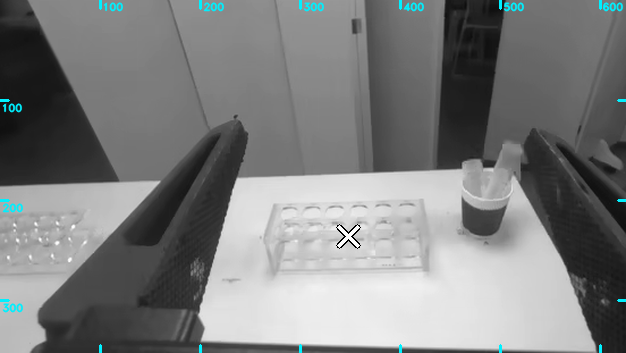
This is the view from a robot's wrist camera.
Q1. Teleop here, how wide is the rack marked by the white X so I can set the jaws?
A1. 0.103 meters

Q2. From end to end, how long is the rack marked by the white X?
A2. 0.232 meters

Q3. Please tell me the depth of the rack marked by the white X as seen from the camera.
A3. 0.537 meters

